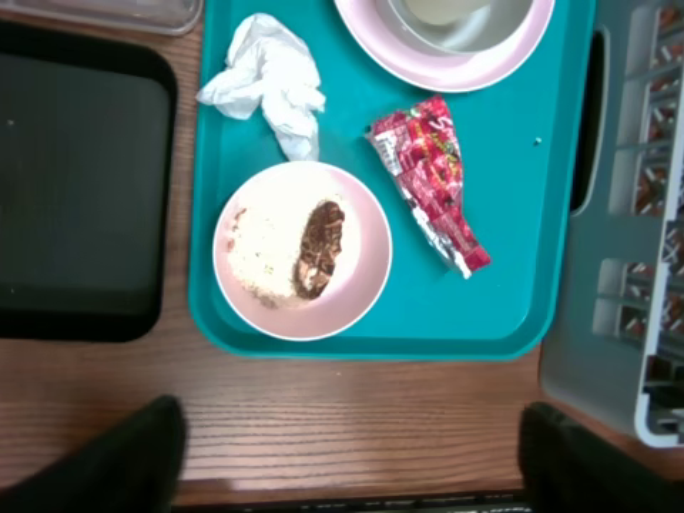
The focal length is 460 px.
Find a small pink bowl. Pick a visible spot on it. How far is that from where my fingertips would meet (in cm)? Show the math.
Where the fingertips would meet: at (350, 421), depth ≈ 9.5 cm
Small pink bowl: at (307, 322), depth ≈ 33.1 cm
Ahead = object depth - fingertip depth = 33.1 - 9.5 = 23.6 cm
Right of the fingertips ≈ -3.3 cm
Down from the fingertips ≈ 1.2 cm
Straight-line distance = sqrt(ahead^2 + right^2 + down^2) = sqrt(23.6^2 + (-3.3)^2 + 1.2^2) = 23.9 cm
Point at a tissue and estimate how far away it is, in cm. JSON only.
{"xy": [270, 79], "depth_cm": 28.5}
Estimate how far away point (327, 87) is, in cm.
34.6
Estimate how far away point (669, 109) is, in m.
0.32
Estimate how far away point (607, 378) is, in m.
0.35
